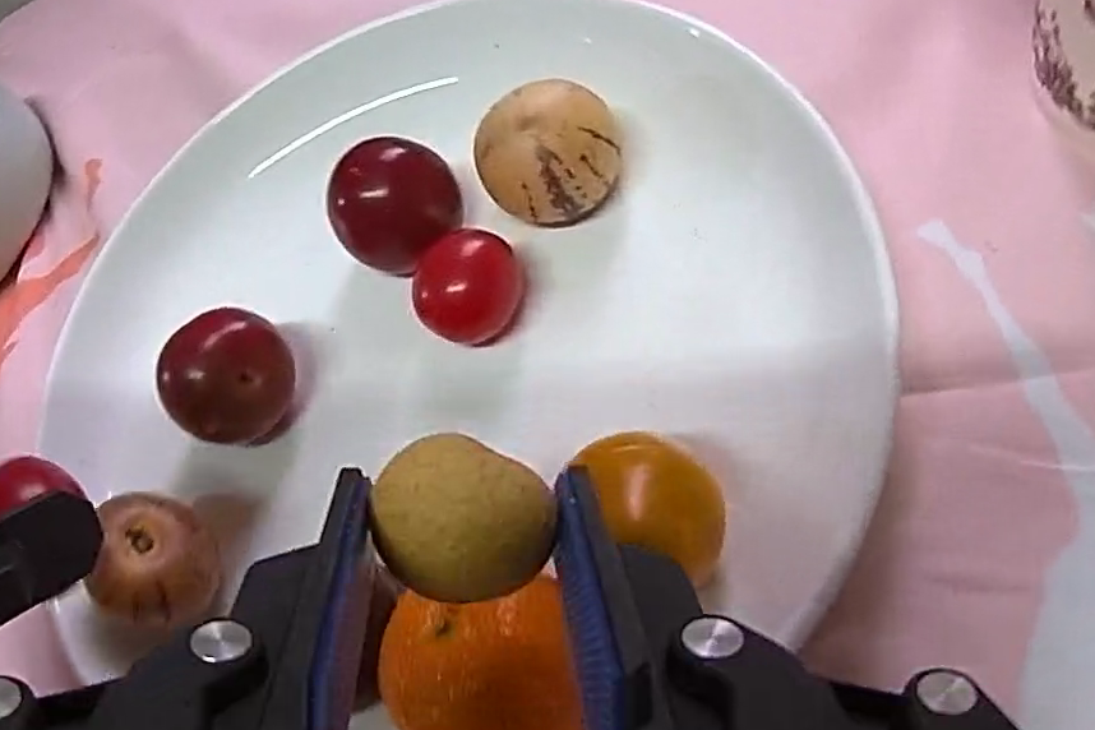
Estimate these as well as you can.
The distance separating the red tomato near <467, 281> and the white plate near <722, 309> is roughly 67mm.
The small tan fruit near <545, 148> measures 41mm across.
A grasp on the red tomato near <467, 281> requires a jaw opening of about 29mm.
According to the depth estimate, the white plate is 198mm from the camera.
